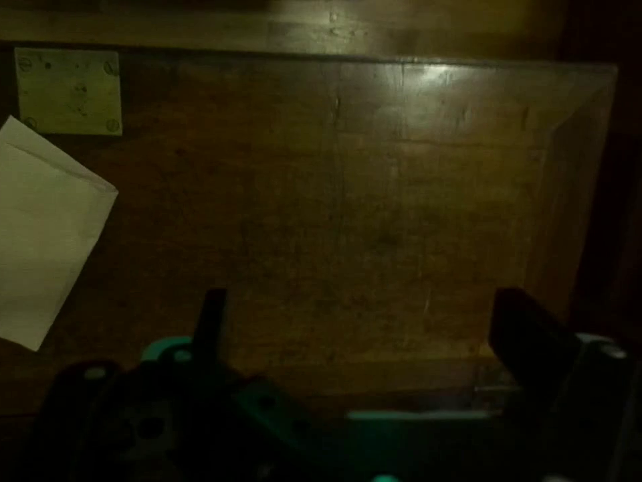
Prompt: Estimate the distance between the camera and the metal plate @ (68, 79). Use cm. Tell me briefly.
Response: Approximately 40.0 centimeters.

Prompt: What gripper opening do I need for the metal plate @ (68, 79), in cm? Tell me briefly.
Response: I'd say 8.0 centimeters.

